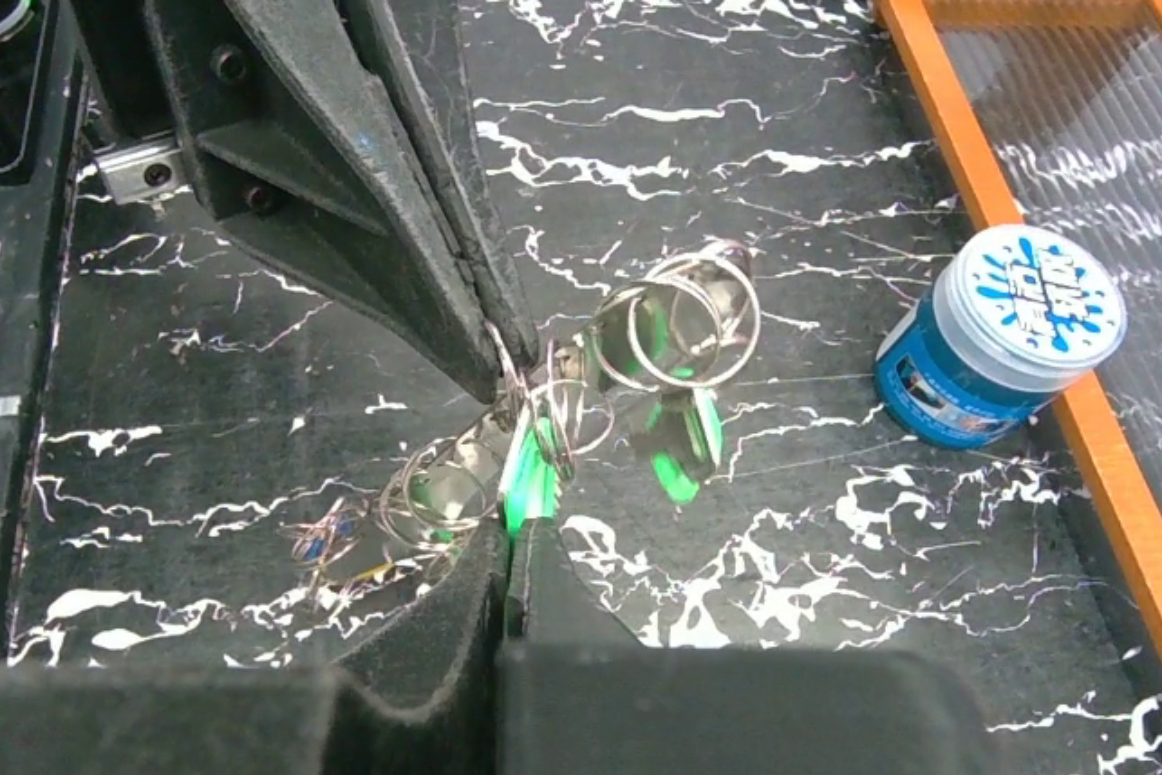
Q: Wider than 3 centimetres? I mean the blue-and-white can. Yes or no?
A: yes
